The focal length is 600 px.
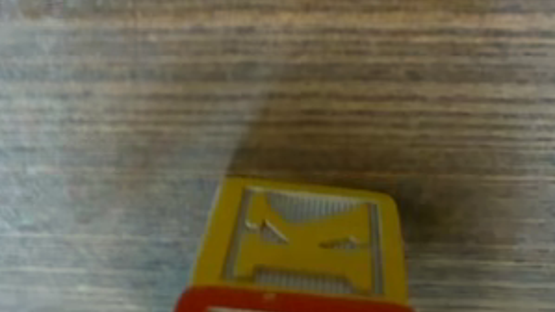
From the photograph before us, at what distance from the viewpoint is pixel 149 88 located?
0.097m

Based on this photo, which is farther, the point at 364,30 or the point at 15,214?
the point at 15,214

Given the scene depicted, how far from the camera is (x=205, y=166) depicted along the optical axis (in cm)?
10.4

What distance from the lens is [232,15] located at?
3.53 inches

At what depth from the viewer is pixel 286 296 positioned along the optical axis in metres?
0.075

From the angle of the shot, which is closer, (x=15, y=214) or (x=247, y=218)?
(x=247, y=218)

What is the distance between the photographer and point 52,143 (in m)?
0.105

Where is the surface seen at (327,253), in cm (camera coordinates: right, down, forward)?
(0.7, 1.4, 8.7)

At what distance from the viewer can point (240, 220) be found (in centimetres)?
9.2

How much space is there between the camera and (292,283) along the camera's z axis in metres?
0.082

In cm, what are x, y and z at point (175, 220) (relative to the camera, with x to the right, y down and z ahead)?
(-1.8, 1.2, 11.1)

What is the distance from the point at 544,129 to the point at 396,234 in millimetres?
29

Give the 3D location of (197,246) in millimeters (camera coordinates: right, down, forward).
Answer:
(-15, 17, 113)

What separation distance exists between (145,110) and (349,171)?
3.5 cm

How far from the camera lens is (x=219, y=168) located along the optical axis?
10.4 centimetres

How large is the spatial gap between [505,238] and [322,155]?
1.43 inches

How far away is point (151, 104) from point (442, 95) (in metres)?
0.047

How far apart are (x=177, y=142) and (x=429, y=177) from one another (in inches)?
1.68

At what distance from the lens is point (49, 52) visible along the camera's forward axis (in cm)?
9.6
